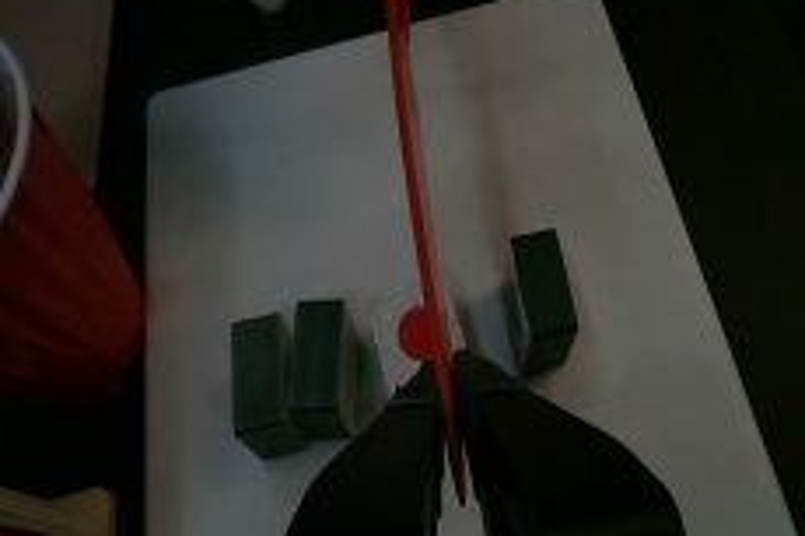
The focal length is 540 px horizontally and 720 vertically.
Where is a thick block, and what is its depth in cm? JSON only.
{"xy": [264, 348], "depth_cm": 21.0}
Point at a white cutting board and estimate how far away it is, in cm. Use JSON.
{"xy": [274, 187], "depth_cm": 26.7}
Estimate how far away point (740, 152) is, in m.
0.257
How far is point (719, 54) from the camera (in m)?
0.278
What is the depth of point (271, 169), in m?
0.270
